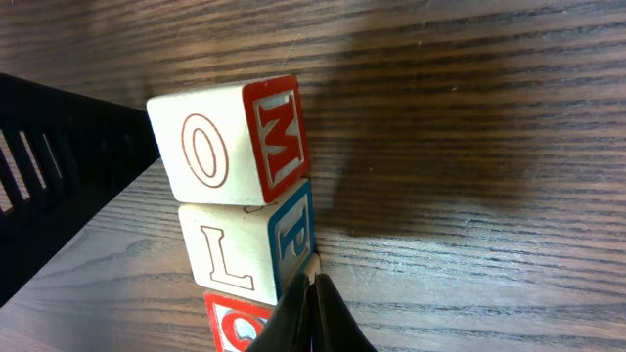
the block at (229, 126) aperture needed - 4.1 centimetres
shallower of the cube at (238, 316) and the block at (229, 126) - the block
